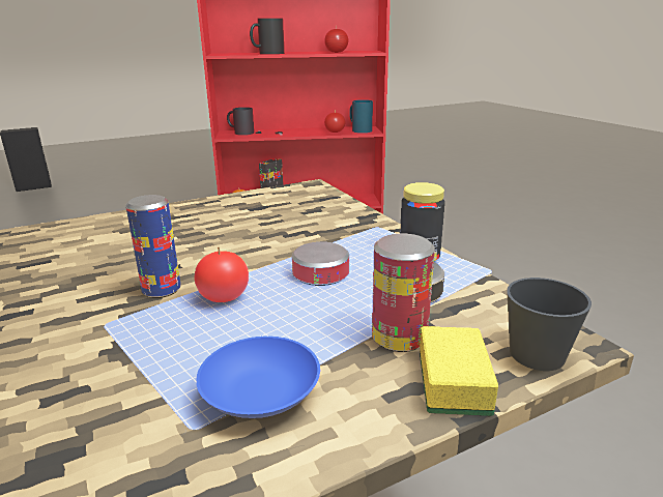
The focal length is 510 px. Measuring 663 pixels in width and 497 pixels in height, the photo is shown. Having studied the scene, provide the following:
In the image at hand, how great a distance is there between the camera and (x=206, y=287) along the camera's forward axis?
0.651 m

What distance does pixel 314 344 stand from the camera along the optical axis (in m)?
0.593

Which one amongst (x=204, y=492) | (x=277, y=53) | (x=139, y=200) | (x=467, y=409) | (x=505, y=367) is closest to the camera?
(x=204, y=492)

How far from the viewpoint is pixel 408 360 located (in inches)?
22.17

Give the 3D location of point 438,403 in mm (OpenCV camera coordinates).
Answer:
(102, 147, 481)

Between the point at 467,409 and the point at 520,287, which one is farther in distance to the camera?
the point at 520,287

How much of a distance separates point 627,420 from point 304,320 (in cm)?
111.2

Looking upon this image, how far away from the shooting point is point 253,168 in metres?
2.040

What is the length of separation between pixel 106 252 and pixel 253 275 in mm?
272

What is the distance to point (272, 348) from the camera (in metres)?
0.557

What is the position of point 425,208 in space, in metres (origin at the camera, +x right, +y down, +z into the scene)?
(0.137, -0.058, 0.739)

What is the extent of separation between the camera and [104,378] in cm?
54.1

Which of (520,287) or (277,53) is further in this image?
(277,53)

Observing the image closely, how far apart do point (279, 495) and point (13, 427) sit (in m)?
0.268

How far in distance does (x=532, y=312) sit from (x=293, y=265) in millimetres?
343

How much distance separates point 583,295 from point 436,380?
0.197 m

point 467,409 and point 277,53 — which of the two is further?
point 277,53

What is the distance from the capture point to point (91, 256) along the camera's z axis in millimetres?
825

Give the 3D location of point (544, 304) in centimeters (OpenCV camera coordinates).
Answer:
(24.3, 6.4, 58.0)

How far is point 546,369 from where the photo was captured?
1.780ft

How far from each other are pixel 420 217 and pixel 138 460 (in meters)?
0.485

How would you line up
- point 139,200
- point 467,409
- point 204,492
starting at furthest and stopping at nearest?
point 139,200 → point 467,409 → point 204,492

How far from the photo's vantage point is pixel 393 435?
1.518ft
